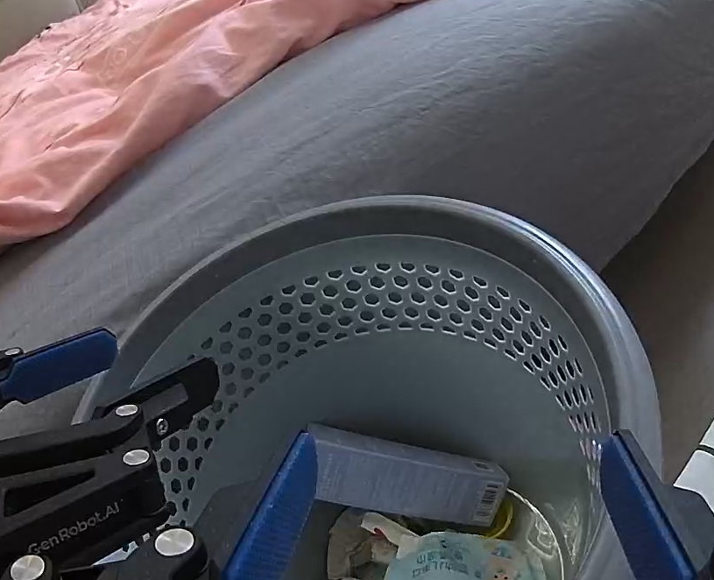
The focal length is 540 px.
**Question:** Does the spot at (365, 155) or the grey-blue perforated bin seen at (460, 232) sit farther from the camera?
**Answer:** spot at (365, 155)

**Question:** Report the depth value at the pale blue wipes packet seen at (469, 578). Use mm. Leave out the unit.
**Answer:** 296

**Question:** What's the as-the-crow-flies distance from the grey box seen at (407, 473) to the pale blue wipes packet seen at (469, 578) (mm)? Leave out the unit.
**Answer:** 85

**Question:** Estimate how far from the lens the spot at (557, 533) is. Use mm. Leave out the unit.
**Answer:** 342

